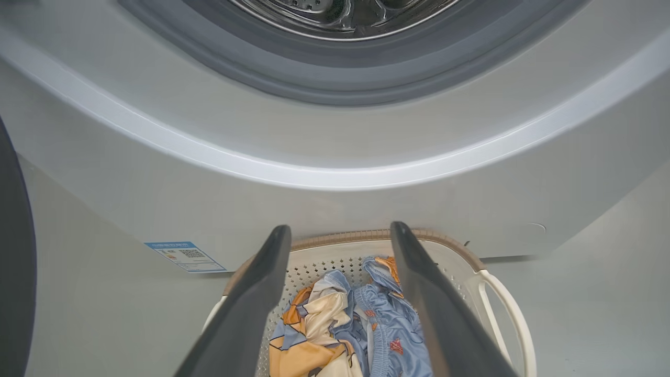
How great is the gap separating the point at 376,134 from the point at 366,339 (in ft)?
0.814

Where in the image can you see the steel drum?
(340,10)

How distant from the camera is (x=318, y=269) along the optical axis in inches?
13.18

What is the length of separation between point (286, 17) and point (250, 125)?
83 mm

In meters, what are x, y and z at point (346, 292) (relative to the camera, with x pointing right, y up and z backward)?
(0.016, -0.119, -0.333)

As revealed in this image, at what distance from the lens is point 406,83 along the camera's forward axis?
0.594ft

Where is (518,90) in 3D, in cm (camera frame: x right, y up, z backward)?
(13.5, 8.2, -18.3)

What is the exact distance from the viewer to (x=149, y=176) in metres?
0.227

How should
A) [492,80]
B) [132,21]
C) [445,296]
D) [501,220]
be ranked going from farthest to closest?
[501,220] > [492,80] > [132,21] > [445,296]

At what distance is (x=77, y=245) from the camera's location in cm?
49.7

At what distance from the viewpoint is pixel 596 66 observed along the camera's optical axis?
0.542 ft

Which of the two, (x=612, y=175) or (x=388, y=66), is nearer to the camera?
(x=388, y=66)

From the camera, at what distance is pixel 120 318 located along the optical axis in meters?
0.408

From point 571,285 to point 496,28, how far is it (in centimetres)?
42.9

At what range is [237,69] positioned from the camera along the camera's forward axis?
174mm

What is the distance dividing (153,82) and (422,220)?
277mm

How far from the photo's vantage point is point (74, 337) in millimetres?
393

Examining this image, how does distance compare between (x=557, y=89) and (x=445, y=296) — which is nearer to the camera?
(x=445, y=296)

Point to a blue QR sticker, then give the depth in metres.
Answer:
[185, 255], 0.361 metres
